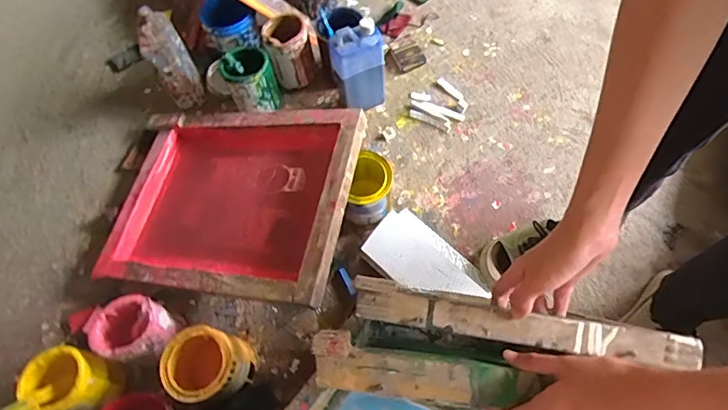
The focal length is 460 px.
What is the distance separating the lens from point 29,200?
1003 mm

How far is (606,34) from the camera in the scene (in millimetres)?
1102

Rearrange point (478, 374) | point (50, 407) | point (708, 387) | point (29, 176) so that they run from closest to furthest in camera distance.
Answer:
1. point (708, 387)
2. point (478, 374)
3. point (50, 407)
4. point (29, 176)

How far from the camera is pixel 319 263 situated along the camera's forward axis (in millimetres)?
735

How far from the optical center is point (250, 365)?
795mm

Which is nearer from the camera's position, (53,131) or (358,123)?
(358,123)

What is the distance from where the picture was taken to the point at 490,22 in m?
1.142

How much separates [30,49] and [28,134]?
0.203 m

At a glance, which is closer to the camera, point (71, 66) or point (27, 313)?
point (27, 313)

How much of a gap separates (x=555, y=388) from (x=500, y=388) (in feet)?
0.151

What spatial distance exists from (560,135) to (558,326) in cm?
68.1

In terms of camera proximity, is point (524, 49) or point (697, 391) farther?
point (524, 49)

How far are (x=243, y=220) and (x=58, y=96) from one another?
0.619 m

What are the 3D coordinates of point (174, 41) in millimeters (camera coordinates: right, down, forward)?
(-400, -345, 966)

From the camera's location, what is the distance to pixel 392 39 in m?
1.128

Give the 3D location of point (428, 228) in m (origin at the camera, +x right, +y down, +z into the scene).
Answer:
(0.127, 0.046, 0.896)

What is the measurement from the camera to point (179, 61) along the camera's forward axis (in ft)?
3.158

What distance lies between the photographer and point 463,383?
0.401m

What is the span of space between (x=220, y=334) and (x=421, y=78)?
2.329ft

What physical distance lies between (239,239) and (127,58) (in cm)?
63.1

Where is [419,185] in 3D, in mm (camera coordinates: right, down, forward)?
(116, -41, 953)

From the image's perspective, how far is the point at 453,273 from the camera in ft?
2.773

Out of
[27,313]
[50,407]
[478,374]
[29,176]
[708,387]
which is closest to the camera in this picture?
[708,387]
